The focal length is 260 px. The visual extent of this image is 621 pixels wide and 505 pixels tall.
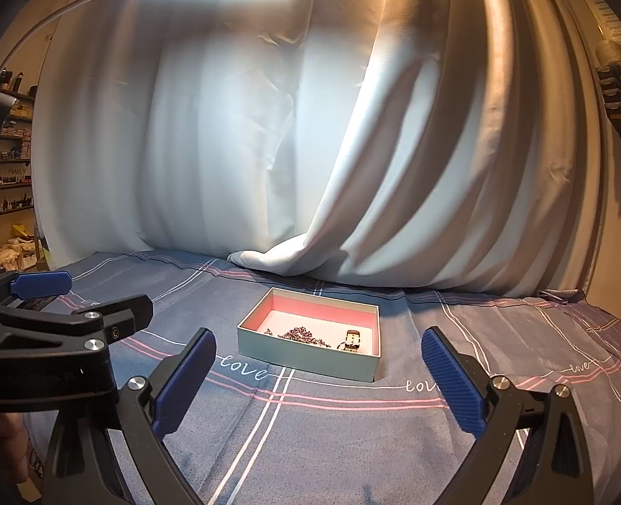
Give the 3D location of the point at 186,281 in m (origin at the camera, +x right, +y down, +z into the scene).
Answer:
(-0.301, 0.069, 0.568)

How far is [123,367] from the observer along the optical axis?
251mm

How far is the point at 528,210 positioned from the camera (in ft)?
1.565

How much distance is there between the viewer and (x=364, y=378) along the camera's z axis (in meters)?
0.317

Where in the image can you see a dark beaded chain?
(301, 333)

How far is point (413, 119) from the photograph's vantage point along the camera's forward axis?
15.00 inches

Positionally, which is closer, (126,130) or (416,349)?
(416,349)

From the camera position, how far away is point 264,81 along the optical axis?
493mm

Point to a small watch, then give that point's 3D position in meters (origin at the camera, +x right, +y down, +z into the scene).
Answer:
(352, 342), at (0.056, 0.121, 0.329)

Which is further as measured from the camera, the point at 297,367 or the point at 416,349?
the point at 416,349

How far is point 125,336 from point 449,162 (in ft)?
1.851

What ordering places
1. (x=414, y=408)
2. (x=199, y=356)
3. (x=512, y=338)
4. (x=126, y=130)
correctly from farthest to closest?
1. (x=126, y=130)
2. (x=512, y=338)
3. (x=414, y=408)
4. (x=199, y=356)

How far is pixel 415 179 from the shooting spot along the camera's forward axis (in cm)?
46.0

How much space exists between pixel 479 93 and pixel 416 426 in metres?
0.615

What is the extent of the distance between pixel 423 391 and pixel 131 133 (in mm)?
864

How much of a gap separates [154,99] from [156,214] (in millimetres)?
331

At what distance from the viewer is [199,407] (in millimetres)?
232

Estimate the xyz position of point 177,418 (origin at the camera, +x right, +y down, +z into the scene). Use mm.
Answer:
(-48, 59, 69)

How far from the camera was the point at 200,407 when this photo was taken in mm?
233
